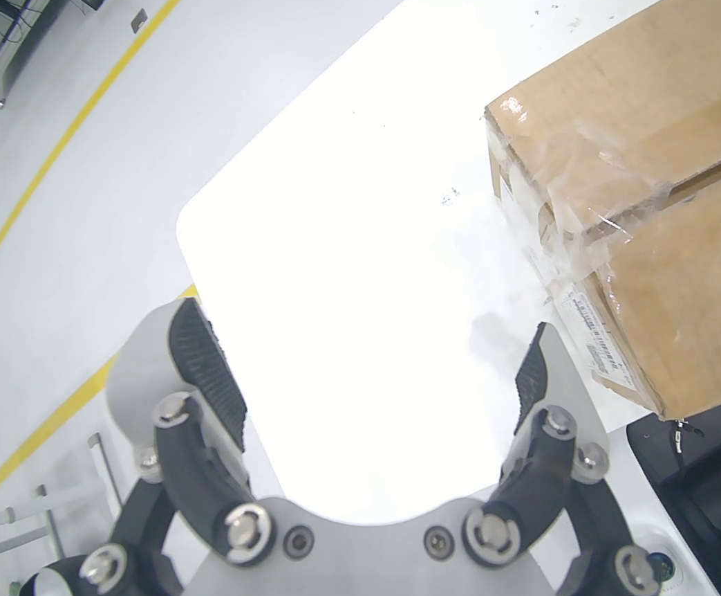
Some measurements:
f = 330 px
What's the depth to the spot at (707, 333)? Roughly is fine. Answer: That's 17 cm.
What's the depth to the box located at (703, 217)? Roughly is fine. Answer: That's 17 cm.
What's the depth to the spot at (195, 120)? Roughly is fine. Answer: That's 149 cm.
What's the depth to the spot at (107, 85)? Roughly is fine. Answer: That's 179 cm.
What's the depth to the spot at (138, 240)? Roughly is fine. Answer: That's 157 cm.
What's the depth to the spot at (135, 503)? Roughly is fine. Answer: That's 8 cm.
